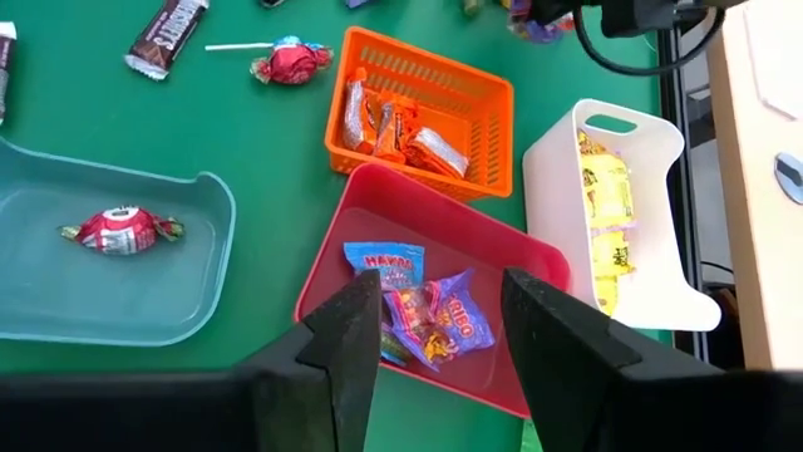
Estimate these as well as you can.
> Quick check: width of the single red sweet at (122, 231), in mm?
31 millimetres.
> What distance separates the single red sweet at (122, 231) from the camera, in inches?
10.0 inches.
